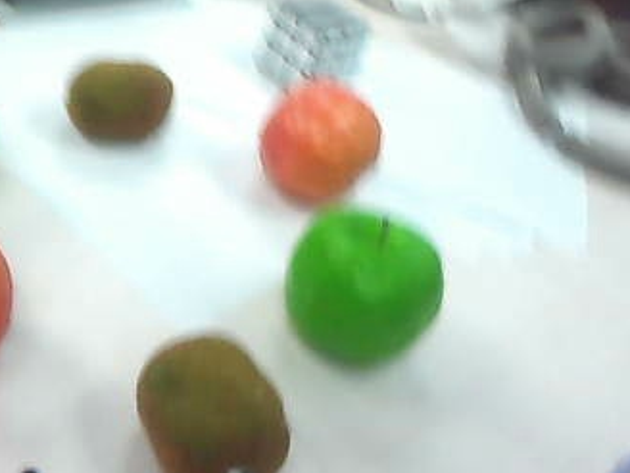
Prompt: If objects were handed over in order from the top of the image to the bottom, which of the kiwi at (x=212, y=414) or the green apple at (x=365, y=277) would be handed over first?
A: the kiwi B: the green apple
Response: B

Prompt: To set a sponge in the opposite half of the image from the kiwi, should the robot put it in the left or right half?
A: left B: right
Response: B

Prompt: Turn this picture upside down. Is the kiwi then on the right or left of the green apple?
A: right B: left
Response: A

